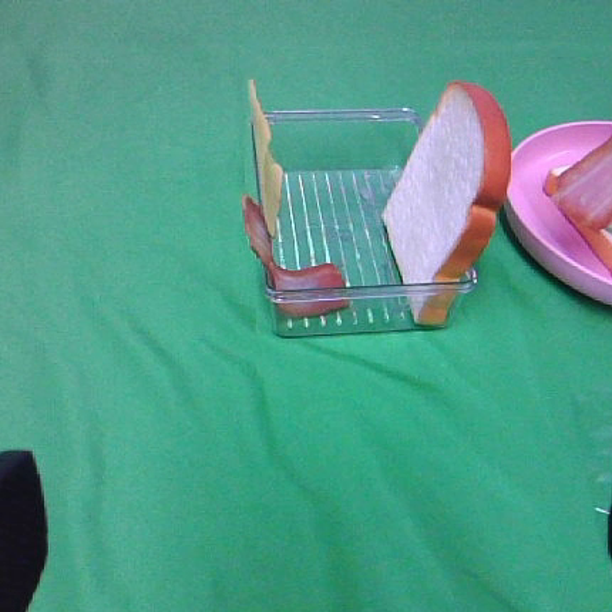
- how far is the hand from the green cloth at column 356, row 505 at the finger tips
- 27.9 cm.
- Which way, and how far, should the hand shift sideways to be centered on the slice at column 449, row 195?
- Should be 7.9 cm to the right.
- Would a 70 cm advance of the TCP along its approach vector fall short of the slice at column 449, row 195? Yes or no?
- No
